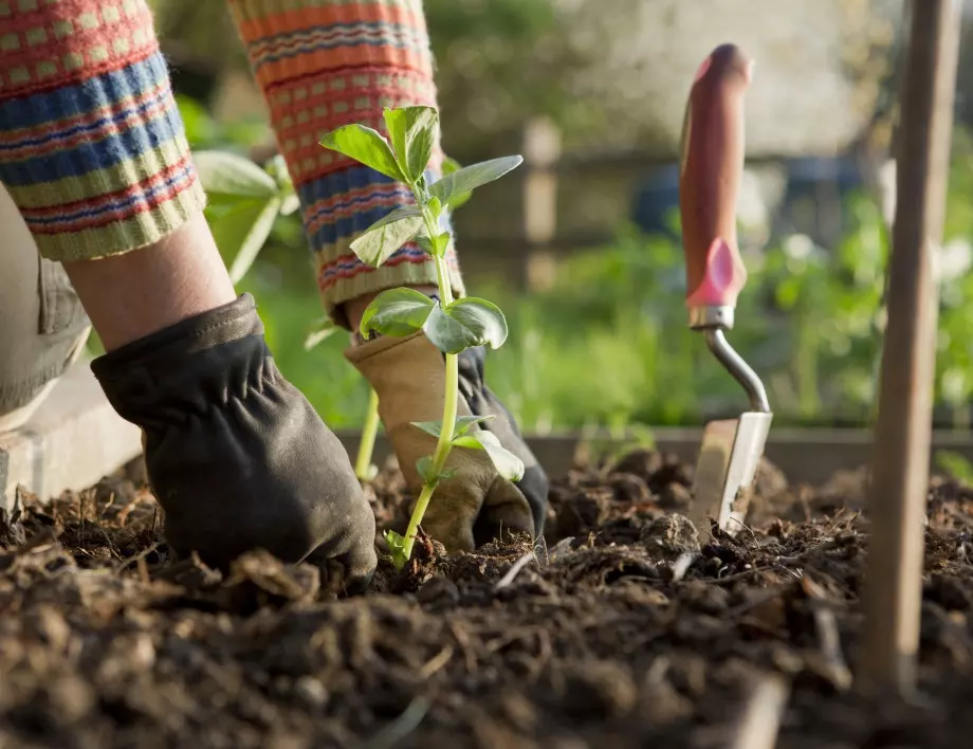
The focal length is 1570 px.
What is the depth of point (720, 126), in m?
0.839
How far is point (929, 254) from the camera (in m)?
0.562
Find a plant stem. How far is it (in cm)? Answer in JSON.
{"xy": [447, 405], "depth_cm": 74.3}
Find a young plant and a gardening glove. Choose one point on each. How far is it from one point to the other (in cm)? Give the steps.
Young plant: at (416, 306), depth ≈ 71.8 cm
Gardening glove: at (237, 446), depth ≈ 70.6 cm
Difference in the image plane ≈ 10.2 cm
Depth difference = 71.8 − 70.6 = 1.2 cm
Total distance = √(difference in the image plane² + depth difference²) = √(10.2² + 1.2²) = 10.3 cm
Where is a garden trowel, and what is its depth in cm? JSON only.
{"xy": [717, 277], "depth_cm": 85.4}
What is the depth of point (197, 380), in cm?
70.1
